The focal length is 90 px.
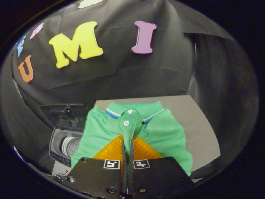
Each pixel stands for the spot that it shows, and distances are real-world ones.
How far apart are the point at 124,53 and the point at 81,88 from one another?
0.449 metres

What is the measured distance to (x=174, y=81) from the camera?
65.1 cm

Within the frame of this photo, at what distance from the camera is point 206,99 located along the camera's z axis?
17.75 inches

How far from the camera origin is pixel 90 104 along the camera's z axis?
31.25 inches

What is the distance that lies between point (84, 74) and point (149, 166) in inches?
26.48

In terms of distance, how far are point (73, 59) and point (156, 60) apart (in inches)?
22.97

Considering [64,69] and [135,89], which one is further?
[135,89]

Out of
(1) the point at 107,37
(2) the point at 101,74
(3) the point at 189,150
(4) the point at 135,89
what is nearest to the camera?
(3) the point at 189,150

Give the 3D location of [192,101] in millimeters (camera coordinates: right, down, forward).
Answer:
(252, 4, 318)

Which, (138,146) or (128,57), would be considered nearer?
(138,146)

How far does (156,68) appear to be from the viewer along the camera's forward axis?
2.156 feet

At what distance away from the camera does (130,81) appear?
70.2cm

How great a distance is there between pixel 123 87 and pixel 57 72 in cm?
57.1

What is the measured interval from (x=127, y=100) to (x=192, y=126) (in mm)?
251

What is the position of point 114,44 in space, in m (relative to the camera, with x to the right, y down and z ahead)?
(-0.103, -0.391, 0.456)

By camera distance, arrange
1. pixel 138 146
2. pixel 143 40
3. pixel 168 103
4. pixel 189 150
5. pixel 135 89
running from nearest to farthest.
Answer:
pixel 138 146
pixel 189 150
pixel 168 103
pixel 143 40
pixel 135 89

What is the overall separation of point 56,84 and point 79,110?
1.579 feet

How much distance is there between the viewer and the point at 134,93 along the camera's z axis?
79.1cm

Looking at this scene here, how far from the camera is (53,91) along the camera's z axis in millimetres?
591

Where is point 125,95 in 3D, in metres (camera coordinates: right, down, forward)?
(-0.059, -0.041, 0.796)

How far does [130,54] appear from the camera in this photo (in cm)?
53.8

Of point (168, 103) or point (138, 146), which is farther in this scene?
point (168, 103)

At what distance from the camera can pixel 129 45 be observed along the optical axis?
0.481m
